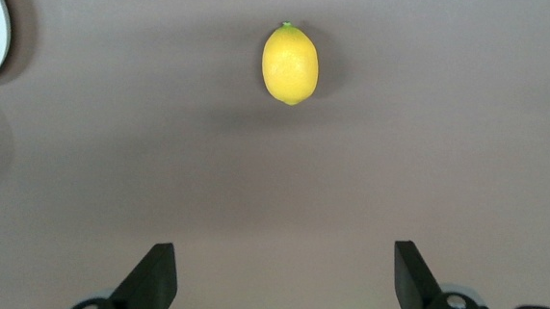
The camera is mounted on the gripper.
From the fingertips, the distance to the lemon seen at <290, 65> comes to 25.1 cm.
